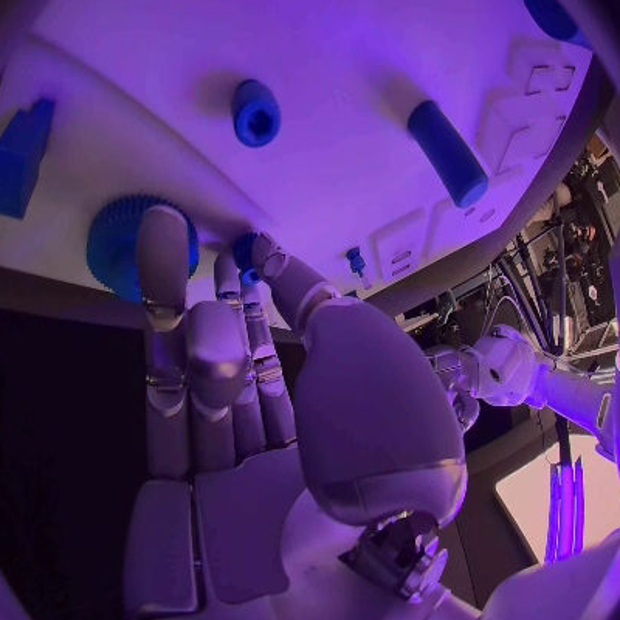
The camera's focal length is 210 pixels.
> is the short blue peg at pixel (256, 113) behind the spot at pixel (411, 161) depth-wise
no
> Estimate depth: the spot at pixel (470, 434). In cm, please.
I'd estimate 202.6 cm.
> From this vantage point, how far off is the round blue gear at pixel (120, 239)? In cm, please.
It's roughly 6.6 cm from the lens.
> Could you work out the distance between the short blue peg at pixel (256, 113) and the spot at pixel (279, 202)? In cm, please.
It's about 6.5 cm.
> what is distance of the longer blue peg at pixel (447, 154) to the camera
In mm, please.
Its depth is about 62 mm.
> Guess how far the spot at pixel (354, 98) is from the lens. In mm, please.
The spot at pixel (354, 98) sits about 65 mm away.
